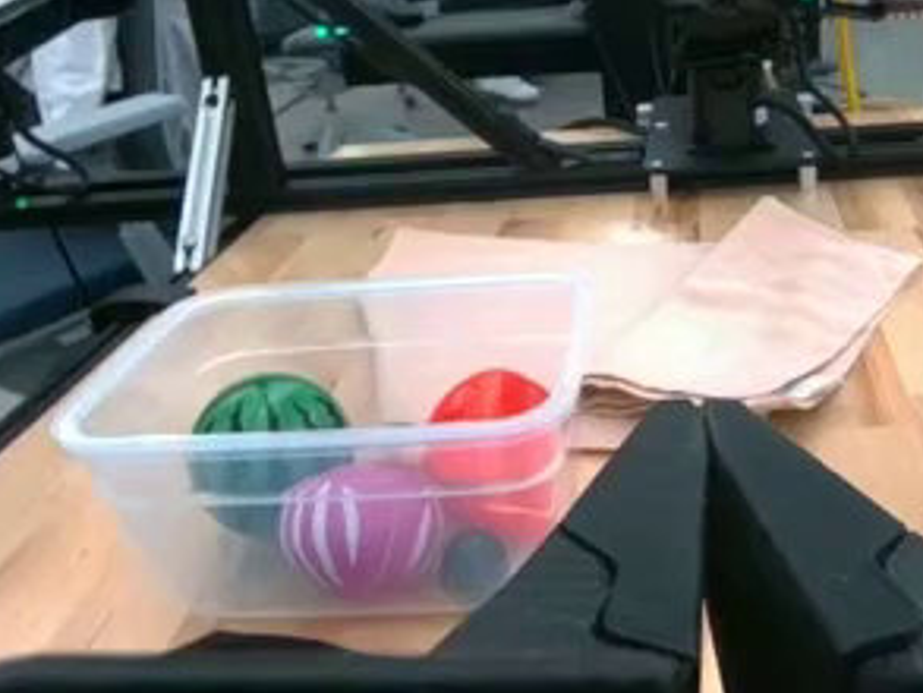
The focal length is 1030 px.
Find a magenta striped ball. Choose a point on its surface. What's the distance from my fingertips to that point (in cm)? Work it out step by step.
Where the fingertips would meet: at (711, 446), depth ~ 10.9 cm
Magenta striped ball: at (363, 521), depth ~ 31.8 cm
Forward = object depth - fingertip depth = 31.8 - 10.9 = 20.9 cm
Right of the fingertips ~ -8.7 cm
Down from the fingertips ~ 5.9 cm
Straight-line distance = sqrt(forward**2 + right**2 + down**2) = sqrt(20.9**2 + (-8.7)**2 + 5.9**2) = 23.4 cm
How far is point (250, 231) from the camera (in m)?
0.745
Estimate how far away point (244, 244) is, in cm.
72.4
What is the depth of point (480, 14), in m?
1.203
